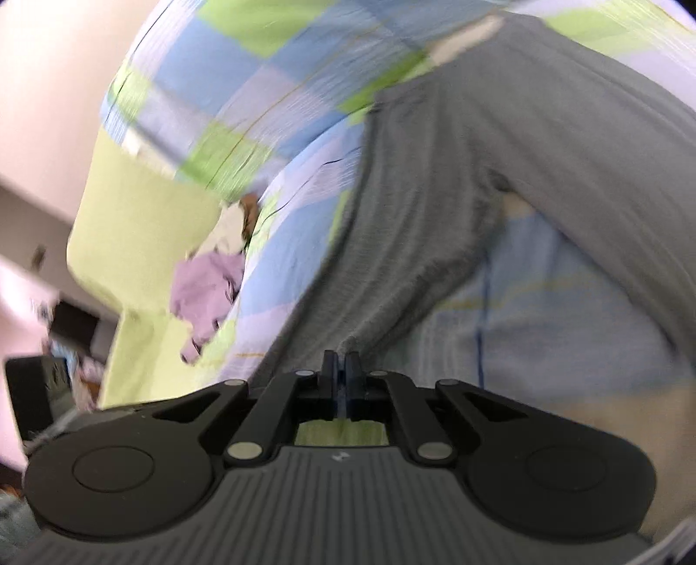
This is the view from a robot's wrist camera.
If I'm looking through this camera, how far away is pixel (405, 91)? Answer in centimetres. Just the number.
42.5

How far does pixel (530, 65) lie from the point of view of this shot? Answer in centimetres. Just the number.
26.2

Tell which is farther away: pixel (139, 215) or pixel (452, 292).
pixel (139, 215)

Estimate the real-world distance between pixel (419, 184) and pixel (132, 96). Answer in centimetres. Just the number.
56.6

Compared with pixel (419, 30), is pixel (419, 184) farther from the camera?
no

